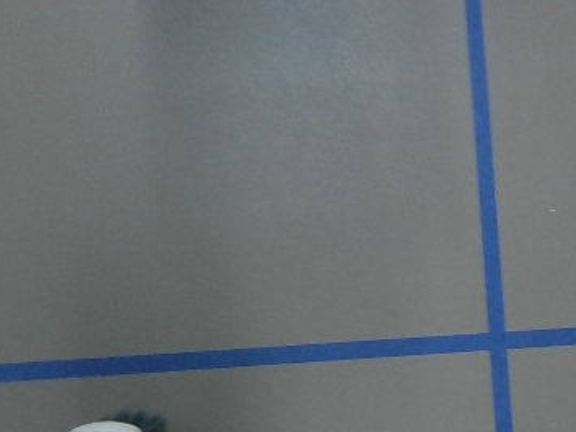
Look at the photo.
Tell me how far into the scene the point at column 160, row 84 sits, measured from the camera.
A. 34.4 in B. 17.4 in
B. 17.4 in
Tell me how far into the scene the point at column 282, row 40 sits, measured from the camera.
A. 8.1 in B. 17.5 in
B. 17.5 in
Tell me how far into the scene the point at column 212, row 194 sits, measured from the camera.
A. 16.9 in B. 10.7 in
A. 16.9 in
Tell me how far into the scene the point at column 432, row 335 sits, measured from the camera.
A. 16.0 in B. 30.3 in C. 8.5 in D. 4.5 in
A. 16.0 in
Tell me how far into the scene the point at column 431, row 424 sits, measured from the camera.
A. 15.7 in B. 10.9 in
A. 15.7 in
